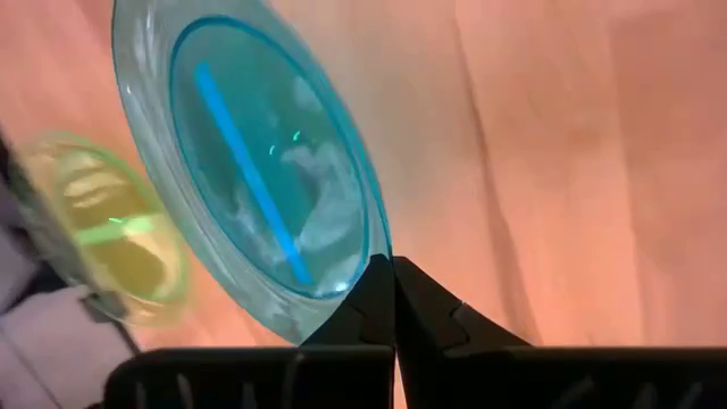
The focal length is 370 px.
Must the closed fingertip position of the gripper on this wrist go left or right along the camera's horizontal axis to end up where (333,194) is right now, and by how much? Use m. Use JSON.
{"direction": "left", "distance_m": 0.024}

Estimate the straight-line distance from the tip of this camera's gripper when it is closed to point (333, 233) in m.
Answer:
0.070

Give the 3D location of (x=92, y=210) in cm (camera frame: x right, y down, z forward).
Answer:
(-19.1, 0.3, 25.7)

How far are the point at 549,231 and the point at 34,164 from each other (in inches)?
13.55

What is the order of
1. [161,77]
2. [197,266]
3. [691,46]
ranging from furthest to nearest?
[197,266], [161,77], [691,46]

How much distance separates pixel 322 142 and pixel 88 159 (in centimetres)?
18.2

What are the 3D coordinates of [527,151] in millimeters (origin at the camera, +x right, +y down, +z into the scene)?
(65, -22, 144)

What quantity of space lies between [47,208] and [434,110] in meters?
0.298

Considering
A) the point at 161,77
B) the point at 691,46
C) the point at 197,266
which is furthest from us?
the point at 197,266

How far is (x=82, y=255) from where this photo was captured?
0.281m

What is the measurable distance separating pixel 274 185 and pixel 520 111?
112mm

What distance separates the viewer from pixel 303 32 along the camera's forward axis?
0.157 m

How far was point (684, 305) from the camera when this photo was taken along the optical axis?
5.74 inches

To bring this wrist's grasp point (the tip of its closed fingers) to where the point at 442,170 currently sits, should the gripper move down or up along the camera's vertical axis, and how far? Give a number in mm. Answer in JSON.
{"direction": "up", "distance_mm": 34}

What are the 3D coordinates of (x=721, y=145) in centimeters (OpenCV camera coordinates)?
(11.9, -2.0, 12.1)

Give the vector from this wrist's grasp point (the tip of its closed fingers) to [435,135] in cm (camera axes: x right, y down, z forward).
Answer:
(2.0, -4.8, 4.6)

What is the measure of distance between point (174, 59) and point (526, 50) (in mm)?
152

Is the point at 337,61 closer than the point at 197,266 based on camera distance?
Yes

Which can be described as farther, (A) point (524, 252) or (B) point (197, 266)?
(B) point (197, 266)

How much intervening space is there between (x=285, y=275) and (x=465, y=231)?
0.302 feet

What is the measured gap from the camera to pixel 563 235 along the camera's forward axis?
6.00 inches

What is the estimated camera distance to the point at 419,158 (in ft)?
0.530

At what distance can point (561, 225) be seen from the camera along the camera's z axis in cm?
15.1

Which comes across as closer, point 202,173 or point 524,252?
point 524,252

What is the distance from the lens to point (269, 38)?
15.8 centimetres

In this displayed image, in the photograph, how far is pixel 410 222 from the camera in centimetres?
17.6

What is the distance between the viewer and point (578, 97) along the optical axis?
0.130 metres
